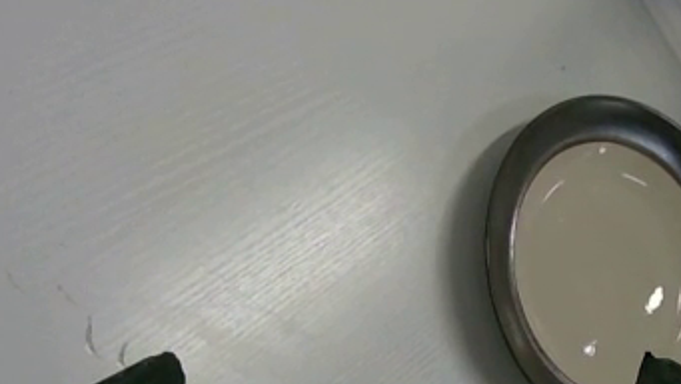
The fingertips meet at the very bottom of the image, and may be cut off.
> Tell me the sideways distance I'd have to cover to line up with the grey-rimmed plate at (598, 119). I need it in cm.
Right: 10.8 cm.
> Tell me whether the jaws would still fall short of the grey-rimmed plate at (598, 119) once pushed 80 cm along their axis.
Nope.
